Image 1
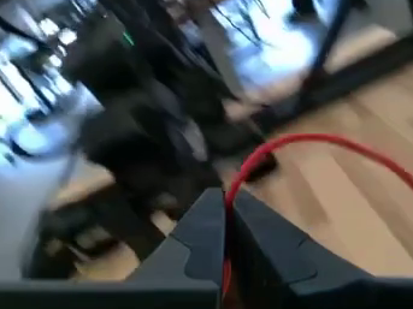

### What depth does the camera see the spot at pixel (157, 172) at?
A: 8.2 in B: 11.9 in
B

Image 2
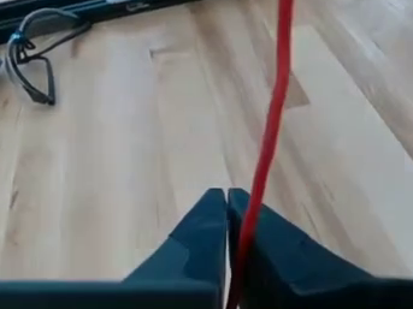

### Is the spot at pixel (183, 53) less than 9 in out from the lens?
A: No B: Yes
A

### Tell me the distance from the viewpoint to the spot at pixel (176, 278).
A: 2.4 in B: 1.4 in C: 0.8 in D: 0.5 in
A

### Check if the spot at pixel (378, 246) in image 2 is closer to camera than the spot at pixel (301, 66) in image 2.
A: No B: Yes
B

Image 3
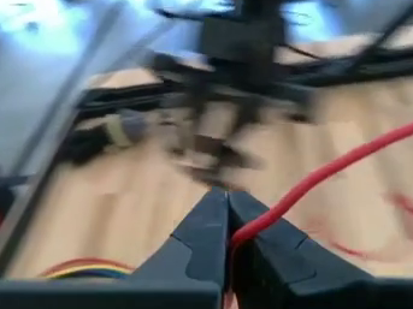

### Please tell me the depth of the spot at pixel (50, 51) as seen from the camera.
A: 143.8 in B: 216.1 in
A

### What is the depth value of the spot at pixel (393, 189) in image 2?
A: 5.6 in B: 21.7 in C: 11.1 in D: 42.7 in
C

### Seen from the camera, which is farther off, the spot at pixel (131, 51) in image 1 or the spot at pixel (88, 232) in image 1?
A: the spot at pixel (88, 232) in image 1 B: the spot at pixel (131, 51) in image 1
A

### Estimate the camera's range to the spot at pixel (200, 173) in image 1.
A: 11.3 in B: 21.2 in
A

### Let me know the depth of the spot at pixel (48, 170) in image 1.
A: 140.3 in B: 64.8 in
A

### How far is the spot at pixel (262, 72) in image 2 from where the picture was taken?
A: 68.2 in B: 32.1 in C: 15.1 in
C

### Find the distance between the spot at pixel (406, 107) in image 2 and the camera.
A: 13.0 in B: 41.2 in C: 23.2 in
A

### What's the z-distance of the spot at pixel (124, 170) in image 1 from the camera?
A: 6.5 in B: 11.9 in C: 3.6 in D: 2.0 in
B

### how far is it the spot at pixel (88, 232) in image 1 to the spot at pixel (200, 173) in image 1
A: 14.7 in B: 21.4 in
A

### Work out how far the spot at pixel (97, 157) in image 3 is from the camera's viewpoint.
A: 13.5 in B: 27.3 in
B

